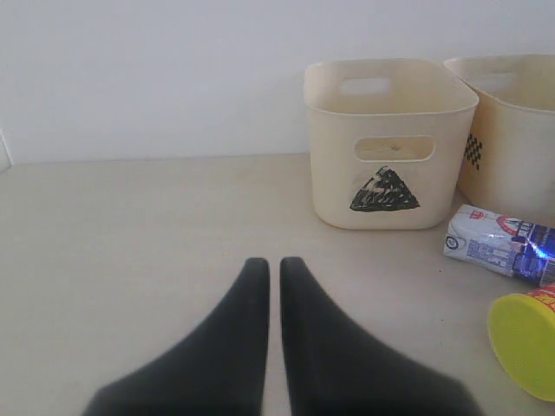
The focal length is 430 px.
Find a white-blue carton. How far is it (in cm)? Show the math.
Location: (499, 243)
Opposite edges: (495, 272), (510, 218)
Apparent span = sqrt((510 - 495)^2 + (272 - 218)^2) = 56 px
Real span ≈ 5.2 cm
Depth = focal length * real span / apparent span = 430 * 5.2 / 56 = 39.9 cm
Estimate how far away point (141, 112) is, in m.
0.650
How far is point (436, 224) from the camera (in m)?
0.482
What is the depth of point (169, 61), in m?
0.611
